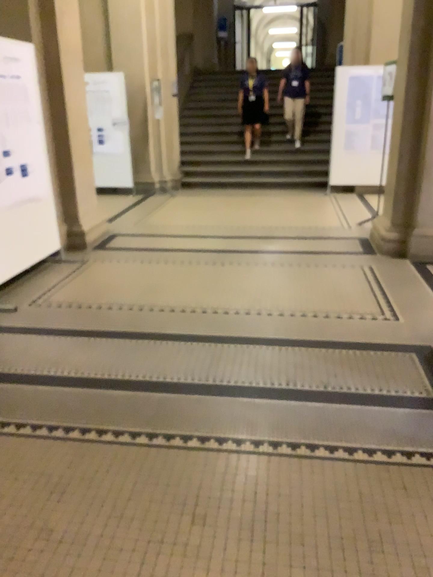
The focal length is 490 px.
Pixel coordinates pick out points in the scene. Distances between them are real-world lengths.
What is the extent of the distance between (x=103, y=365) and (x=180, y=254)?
2.18 m

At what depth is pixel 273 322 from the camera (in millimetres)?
3369

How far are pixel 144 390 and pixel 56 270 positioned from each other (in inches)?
89.5

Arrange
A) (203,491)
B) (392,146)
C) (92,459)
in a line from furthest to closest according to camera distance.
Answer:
1. (392,146)
2. (92,459)
3. (203,491)

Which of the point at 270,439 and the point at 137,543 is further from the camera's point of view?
the point at 270,439

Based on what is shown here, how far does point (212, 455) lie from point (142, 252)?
3140mm

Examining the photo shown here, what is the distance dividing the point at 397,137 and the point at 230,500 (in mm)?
3839

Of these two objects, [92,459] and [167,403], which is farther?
[167,403]

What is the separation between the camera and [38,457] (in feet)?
6.88

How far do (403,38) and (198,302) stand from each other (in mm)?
3008

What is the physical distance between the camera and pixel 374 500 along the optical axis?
184cm

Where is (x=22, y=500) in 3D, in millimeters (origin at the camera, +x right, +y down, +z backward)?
(-739, 836, -1866)

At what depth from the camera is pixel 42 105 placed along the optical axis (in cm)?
432

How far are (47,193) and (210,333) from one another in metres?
2.22

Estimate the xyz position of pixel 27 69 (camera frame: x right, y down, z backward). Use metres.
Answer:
(-1.56, -1.76, -4.04)

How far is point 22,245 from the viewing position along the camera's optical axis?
4.07m

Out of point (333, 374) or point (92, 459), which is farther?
point (333, 374)

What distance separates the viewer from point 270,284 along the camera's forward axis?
407 centimetres

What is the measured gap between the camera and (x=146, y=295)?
388cm

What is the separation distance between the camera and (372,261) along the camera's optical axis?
462 cm

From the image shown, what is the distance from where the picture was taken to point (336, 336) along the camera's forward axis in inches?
124

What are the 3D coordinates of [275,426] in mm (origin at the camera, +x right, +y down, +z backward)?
(277, 670, -2270)

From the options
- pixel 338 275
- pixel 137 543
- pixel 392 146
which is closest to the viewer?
pixel 137 543
